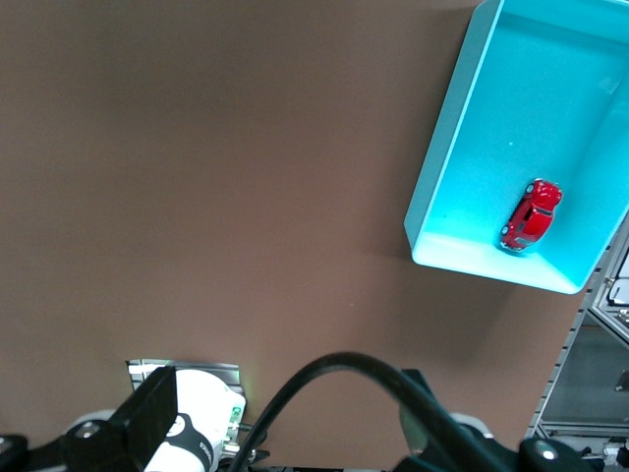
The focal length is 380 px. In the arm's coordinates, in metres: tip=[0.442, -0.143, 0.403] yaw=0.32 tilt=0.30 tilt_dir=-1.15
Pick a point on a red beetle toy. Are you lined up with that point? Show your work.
Red beetle toy: pixel (530, 213)
Going straight down, the gripper lands at: (296, 171)
Error right in the picture ≈ 0.305 m
Error up in the picture ≈ -0.052 m
Picture right, in the arm's axes = (cos(yaw), sin(yaw)) = (cos(0.32), sin(0.32)) = (0.949, 0.315)
Picture up, in the arm's axes = (-sin(yaw), cos(yaw)) = (-0.315, 0.949)
Move = error right × picture right + error up × picture up = 0.305 × (0.949, 0.315) + (-0.052) × (-0.315, 0.949) = (0.306, 0.047) m
Goal = tip + move = (0.442, -0.143) + (0.306, 0.047) = (0.748, -0.096) m
Distance to move = √(0.306² + 0.047²) = 0.310 m
Lined up (within 0.02 m)? 0.310 ≥ 0.02, so no
